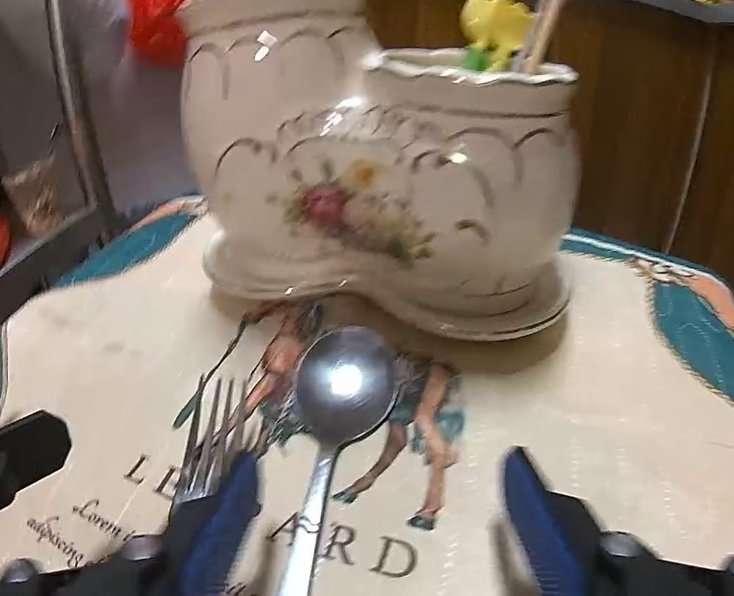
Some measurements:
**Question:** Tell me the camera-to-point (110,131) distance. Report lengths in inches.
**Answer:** 32.3 inches

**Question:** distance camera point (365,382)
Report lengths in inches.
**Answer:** 6.7 inches

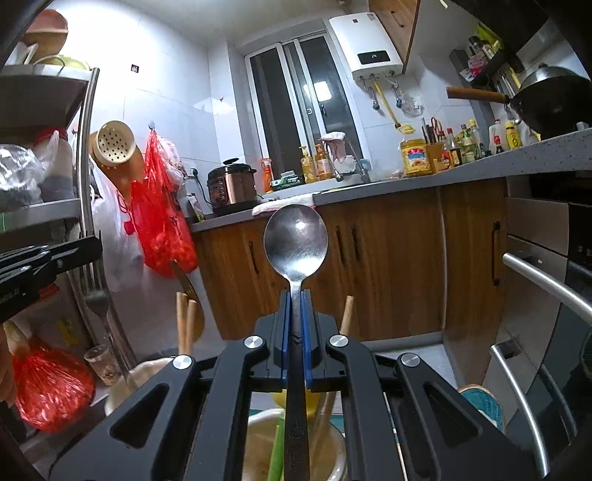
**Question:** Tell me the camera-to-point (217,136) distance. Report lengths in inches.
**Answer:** 57.1 inches

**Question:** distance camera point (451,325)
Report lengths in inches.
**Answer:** 28.5 inches

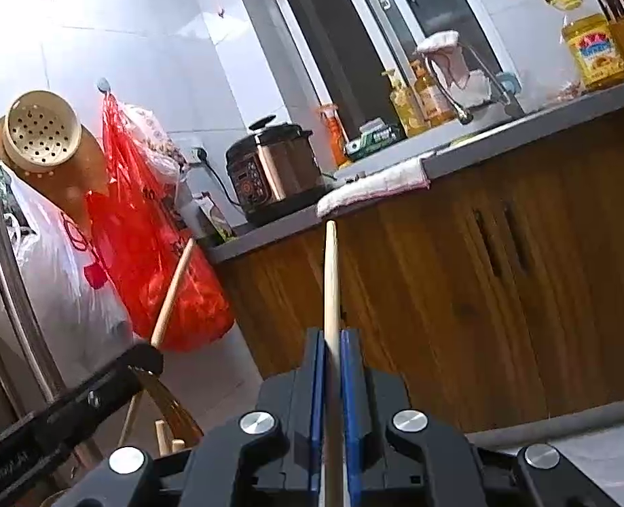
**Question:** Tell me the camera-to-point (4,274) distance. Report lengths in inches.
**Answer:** 16.9 inches

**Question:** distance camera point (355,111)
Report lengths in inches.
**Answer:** 63.5 inches

